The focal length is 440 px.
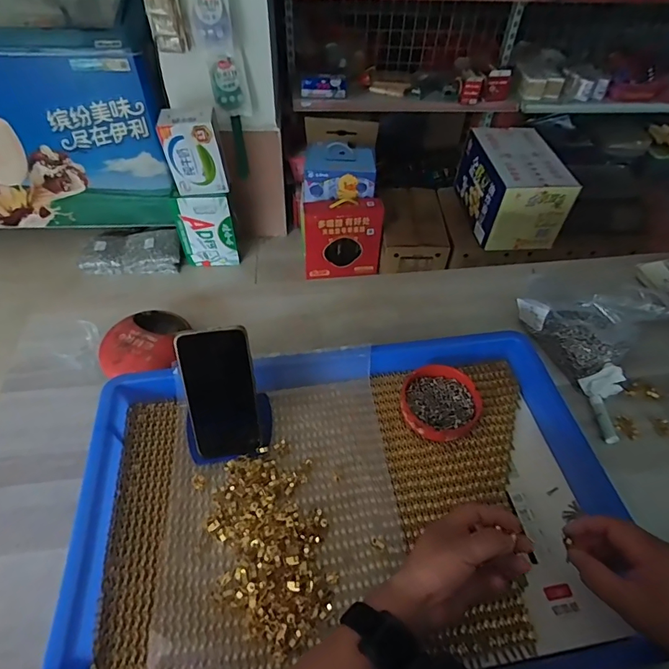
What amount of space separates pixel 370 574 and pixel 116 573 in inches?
10.23

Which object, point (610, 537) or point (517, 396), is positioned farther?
point (517, 396)

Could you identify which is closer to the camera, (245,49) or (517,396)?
(517,396)

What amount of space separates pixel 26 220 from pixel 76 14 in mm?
1085

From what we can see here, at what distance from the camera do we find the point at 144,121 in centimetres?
157.8

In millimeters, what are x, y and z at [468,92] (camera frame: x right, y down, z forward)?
(518, -932, 1710)

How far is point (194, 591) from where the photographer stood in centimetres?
44.2

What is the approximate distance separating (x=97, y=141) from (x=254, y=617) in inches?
68.40

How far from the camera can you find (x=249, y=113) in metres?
1.62

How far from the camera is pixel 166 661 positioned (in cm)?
40.3

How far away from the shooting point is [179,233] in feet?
5.83

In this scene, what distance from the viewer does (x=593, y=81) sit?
1765 mm

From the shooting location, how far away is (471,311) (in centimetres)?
72.8

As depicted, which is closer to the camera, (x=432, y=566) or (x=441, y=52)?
(x=432, y=566)

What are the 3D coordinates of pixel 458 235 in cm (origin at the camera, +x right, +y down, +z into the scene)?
(48.2, -38.5, 172.6)

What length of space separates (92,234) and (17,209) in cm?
29.8

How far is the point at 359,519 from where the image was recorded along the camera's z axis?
497 mm

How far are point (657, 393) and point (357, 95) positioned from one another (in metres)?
1.54

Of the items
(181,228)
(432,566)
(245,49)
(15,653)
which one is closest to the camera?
(432,566)

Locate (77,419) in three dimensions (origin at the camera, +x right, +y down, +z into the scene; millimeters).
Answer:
(-357, 118, 617)

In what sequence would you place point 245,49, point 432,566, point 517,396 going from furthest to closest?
point 245,49
point 517,396
point 432,566

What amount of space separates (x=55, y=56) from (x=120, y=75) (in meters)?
0.19

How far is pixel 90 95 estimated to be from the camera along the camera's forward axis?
1.50 metres
